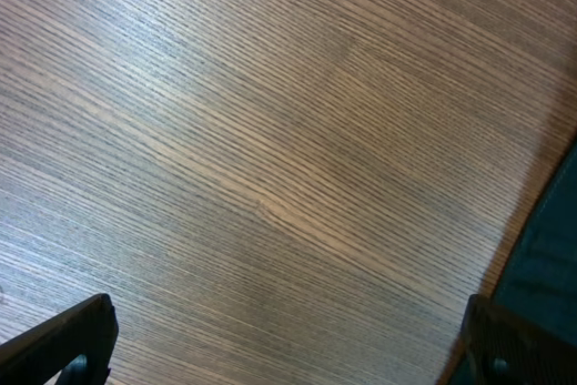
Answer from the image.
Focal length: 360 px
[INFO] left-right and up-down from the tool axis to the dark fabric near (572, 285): 6 inches to the right and 3 inches down
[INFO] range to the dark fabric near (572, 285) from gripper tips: 8 inches
